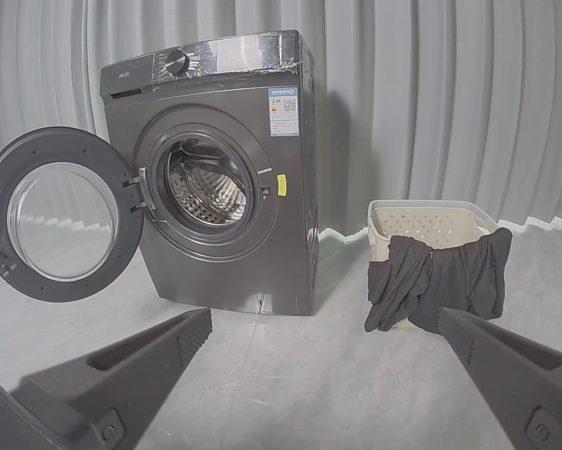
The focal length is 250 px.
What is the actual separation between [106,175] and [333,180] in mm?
915

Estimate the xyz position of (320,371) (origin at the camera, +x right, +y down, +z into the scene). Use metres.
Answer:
(0.100, 0.417, 0.653)

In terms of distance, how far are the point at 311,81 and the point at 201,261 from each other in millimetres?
667

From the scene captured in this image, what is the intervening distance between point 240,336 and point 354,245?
2.234 ft

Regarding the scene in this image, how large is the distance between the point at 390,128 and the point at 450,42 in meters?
0.488

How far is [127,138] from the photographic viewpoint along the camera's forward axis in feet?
2.100

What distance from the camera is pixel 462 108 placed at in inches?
34.14

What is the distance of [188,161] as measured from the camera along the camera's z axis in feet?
2.850

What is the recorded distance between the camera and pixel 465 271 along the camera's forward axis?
52.8 cm

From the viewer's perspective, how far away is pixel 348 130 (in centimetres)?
98.0

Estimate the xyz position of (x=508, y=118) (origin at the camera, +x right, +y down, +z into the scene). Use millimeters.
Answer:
(1075, -480, 798)

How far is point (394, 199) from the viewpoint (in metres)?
1.099

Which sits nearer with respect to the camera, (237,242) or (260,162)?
(260,162)

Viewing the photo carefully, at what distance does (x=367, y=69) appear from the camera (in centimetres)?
88.2

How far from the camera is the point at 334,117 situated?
1.012 meters

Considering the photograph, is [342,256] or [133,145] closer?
[133,145]

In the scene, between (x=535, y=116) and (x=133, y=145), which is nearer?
(x=133, y=145)

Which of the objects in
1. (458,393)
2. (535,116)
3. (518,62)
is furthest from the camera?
(535,116)

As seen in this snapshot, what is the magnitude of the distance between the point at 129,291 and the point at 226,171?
2.214ft

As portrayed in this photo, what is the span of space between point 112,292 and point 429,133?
1584 mm

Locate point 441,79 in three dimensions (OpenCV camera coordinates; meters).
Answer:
(0.677, -0.610, 0.796)

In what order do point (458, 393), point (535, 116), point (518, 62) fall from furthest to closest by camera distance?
point (535, 116) → point (518, 62) → point (458, 393)

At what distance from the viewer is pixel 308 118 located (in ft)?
2.110
